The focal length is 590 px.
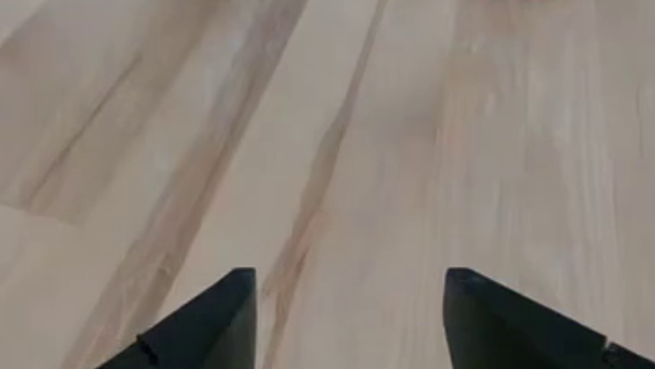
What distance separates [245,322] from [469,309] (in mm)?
35

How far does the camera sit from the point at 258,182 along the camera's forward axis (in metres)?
0.27

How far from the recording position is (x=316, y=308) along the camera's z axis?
0.771 feet

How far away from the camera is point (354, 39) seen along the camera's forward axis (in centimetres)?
34.9

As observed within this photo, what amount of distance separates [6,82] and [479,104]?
0.25 meters

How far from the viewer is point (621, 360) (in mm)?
71

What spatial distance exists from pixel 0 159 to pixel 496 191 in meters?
0.23

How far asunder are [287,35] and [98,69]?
10.8 centimetres

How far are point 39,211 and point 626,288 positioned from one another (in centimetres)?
25.9

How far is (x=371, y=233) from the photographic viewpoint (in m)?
0.26

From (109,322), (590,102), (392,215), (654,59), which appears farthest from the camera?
(654,59)

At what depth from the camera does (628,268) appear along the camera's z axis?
0.28m

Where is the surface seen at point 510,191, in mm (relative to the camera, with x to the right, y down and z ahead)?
(90, 4, 294)

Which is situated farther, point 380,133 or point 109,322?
point 380,133

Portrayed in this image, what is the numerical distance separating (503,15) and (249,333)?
352 mm

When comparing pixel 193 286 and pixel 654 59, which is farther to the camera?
pixel 654 59

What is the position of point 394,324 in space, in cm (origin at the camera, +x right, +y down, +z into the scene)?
(2.7, 5.6, 23.7)

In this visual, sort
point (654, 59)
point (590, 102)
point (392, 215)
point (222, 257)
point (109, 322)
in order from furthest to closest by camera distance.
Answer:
point (654, 59) → point (590, 102) → point (392, 215) → point (222, 257) → point (109, 322)

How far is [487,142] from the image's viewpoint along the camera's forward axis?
1.025 ft

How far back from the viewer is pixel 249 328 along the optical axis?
9.3 cm

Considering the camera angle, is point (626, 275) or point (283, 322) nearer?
point (283, 322)

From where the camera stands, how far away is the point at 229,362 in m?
0.08

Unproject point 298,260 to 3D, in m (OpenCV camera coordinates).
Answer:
(-0.013, 0.032, 0.248)
